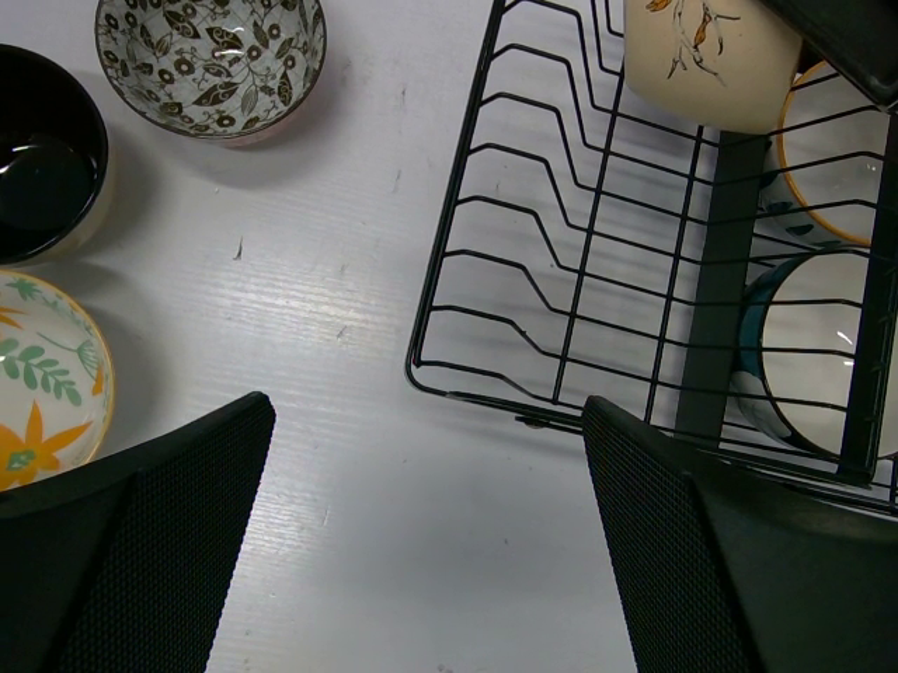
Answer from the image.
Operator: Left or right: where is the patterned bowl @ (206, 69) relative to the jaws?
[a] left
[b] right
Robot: [a] left
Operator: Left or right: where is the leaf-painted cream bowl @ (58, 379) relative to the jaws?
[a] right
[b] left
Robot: [b] left
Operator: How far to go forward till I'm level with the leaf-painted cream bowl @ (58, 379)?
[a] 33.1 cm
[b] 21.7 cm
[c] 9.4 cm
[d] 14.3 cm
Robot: [c] 9.4 cm
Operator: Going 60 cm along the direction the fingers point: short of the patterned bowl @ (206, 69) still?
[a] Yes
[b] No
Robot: [b] No
